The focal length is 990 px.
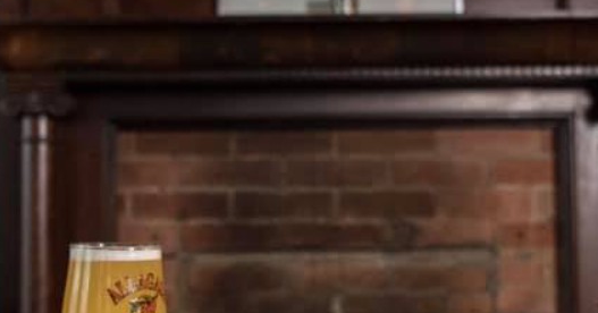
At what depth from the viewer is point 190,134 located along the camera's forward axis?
8.01ft

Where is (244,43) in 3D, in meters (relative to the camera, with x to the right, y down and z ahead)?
(-0.12, -0.25, 2.22)

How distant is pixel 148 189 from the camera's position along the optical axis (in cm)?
243

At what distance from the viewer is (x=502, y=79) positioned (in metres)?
2.35

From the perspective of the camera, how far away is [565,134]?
2.46 meters

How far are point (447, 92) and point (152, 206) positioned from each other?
760 millimetres

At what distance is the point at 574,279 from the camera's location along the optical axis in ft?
7.94

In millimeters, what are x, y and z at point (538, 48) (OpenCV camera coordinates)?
(520, -236, 2287)

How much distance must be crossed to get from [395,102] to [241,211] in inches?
17.9

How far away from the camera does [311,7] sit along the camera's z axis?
96.4 inches

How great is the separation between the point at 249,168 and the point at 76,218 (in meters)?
0.44

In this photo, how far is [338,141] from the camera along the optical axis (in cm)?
247

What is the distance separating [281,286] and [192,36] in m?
0.66

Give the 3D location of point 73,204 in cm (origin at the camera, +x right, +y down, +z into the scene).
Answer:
(-54, 11, 233)

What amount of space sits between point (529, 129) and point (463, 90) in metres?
0.20

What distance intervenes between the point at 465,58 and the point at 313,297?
2.21 ft

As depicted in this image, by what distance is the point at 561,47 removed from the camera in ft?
7.52

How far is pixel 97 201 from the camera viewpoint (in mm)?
2351
